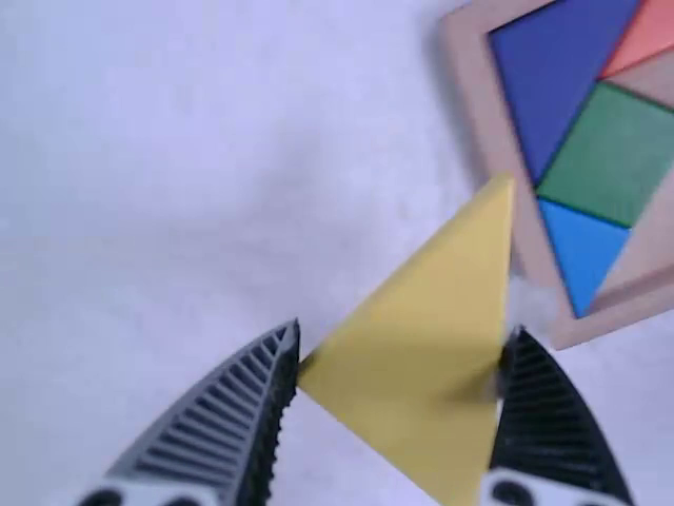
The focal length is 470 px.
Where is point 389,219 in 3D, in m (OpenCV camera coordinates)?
(0.018, -0.011, 0.164)

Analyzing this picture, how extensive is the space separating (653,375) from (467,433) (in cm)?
10.5

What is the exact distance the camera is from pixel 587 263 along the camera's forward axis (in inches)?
6.32

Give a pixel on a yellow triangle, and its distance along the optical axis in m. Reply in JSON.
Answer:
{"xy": [422, 349], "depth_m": 0.113}

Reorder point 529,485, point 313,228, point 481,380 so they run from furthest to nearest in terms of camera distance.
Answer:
point 313,228, point 481,380, point 529,485

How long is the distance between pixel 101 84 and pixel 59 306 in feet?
0.283

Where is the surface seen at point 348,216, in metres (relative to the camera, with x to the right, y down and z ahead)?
(0.004, -0.013, 0.164)

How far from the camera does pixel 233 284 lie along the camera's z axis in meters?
0.175

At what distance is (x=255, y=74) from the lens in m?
0.148

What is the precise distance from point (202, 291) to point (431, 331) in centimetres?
9.8

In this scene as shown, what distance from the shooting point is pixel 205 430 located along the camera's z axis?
0.088 metres

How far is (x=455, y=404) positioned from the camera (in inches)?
4.68

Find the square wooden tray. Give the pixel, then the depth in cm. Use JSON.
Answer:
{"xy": [474, 96], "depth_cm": 14.4}

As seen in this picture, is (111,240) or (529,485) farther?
(111,240)

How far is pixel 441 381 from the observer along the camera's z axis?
116 mm

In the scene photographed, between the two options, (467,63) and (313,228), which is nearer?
(467,63)

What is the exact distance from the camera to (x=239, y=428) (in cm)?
9.0

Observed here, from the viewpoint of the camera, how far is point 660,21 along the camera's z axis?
13.1 cm

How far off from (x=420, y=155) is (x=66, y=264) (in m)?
0.134
